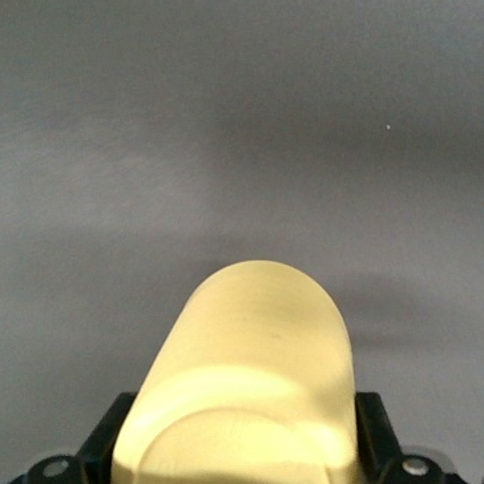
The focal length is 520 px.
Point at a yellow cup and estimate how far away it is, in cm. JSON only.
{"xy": [234, 459], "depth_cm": 11.0}
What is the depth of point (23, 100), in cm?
26.6
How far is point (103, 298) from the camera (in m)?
0.275
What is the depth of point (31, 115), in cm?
26.7
